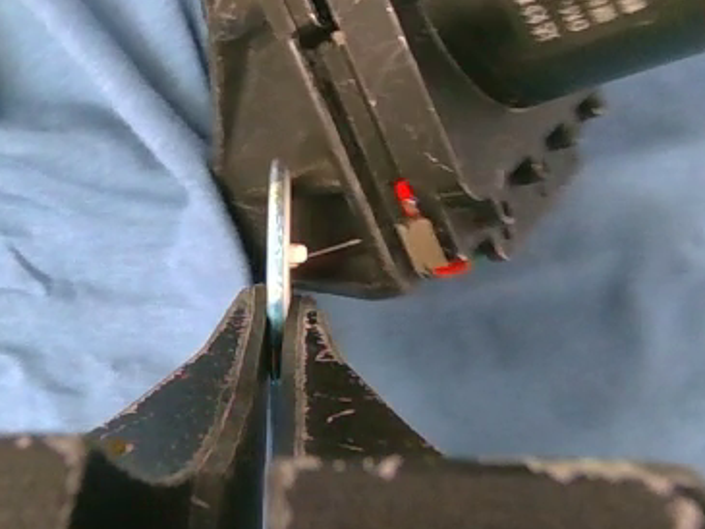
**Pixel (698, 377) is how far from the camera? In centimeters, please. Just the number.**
22.4

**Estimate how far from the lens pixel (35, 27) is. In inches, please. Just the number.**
8.5

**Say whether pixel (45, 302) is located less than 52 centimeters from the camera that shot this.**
yep

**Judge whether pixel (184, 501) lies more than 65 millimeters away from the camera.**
nope

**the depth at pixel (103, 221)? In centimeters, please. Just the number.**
21.6

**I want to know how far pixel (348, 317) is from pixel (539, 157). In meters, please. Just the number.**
0.093

